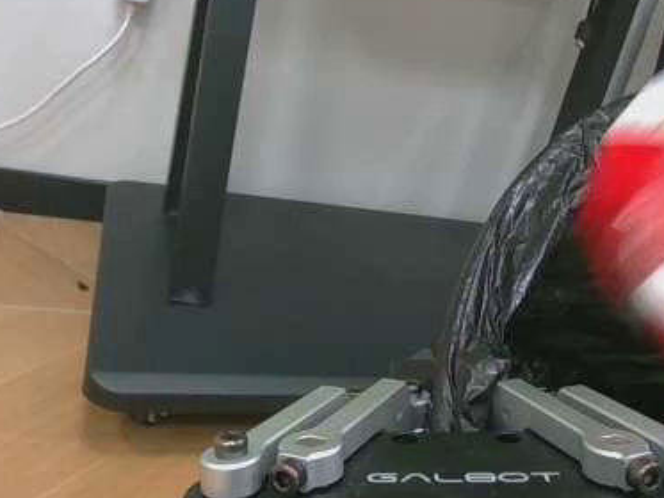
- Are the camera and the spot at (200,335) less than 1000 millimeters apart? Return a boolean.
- True
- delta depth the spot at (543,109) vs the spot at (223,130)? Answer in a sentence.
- The distance from the camera to the spot at (543,109) exceeds that to the spot at (223,130) by 392 millimeters.
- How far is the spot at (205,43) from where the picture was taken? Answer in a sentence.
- The distance between the lens and the spot at (205,43) is 644 millimeters.
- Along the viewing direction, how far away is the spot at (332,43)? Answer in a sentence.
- The distance from the camera to the spot at (332,43) is 957 millimeters.
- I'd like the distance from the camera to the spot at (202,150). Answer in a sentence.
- The distance between the lens and the spot at (202,150) is 670 millimeters.
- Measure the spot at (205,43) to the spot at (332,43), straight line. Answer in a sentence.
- The spot at (205,43) and the spot at (332,43) sit about 347 millimeters from each other.
